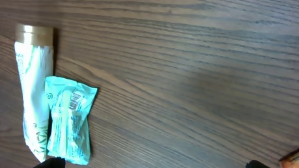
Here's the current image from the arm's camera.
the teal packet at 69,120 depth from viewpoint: 304mm.
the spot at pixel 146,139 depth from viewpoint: 301mm.
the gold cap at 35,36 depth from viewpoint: 289mm.
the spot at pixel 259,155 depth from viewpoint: 252mm.
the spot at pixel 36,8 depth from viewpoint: 331mm.
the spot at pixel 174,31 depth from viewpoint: 265mm.
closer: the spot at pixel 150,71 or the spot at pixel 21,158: The spot at pixel 150,71.
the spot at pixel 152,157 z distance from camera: 302mm.
